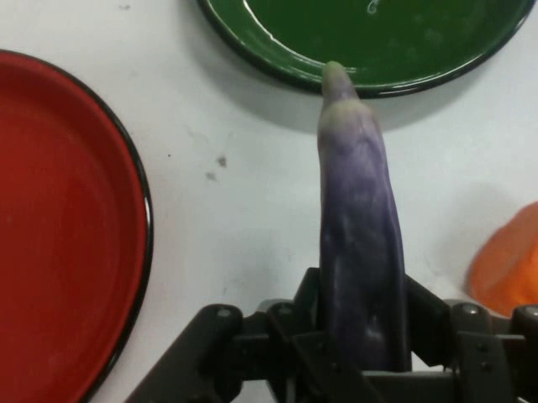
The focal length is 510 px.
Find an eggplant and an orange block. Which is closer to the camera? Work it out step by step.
Eggplant: at (359, 243), depth ≈ 15.4 cm
Orange block: at (508, 269), depth ≈ 26.2 cm
Compare the depths: 15.4 < 26.2
Answer: eggplant
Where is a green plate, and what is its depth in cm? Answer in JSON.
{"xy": [287, 59], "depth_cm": 32.0}
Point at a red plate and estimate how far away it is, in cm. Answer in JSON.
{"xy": [68, 219], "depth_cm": 30.8}
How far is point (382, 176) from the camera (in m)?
0.163
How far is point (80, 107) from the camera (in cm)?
29.8
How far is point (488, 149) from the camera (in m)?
0.316
